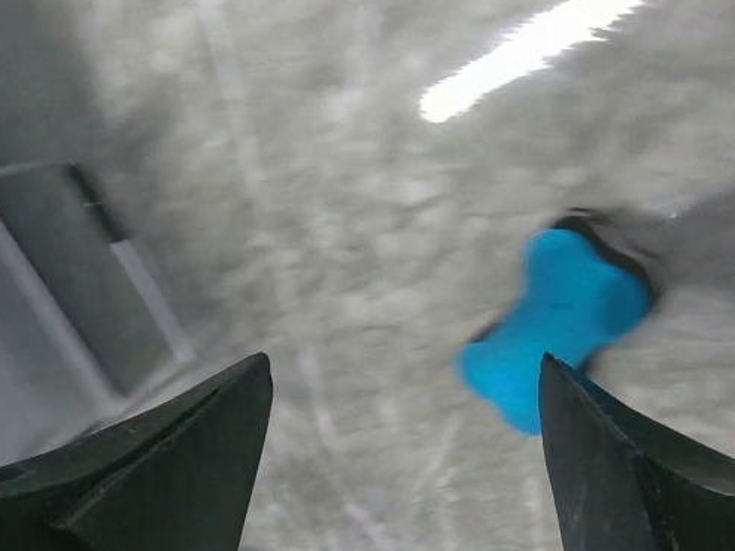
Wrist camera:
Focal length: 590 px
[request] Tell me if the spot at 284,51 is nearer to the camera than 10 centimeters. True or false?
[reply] False.
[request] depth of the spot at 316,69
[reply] 21.2 centimeters.
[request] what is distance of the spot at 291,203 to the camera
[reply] 25.5 centimeters.
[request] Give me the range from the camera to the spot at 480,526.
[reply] 26.1 centimeters.
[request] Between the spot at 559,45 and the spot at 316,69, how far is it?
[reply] 9.3 centimeters.
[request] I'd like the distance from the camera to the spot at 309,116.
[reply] 22.5 centimeters.
